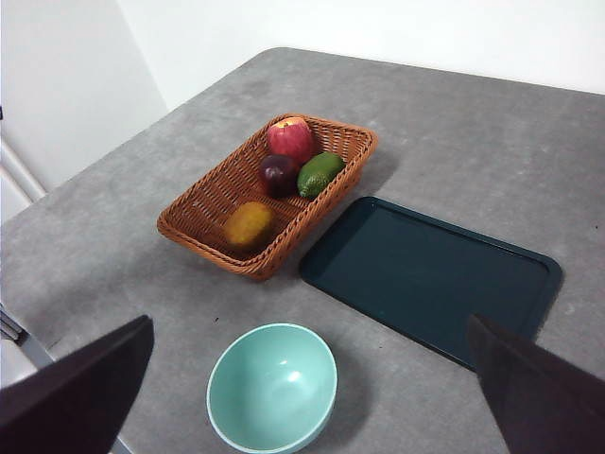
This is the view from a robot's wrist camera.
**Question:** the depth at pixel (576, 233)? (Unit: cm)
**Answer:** Maybe 49.9cm.

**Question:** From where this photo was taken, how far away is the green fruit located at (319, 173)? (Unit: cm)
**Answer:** Approximately 57.4cm.

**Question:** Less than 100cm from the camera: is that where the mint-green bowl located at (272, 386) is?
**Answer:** Yes

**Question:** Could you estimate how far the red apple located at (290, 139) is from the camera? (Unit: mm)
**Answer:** It's about 620mm away.

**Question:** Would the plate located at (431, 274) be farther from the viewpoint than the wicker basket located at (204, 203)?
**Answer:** No

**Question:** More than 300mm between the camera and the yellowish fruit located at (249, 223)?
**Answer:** Yes

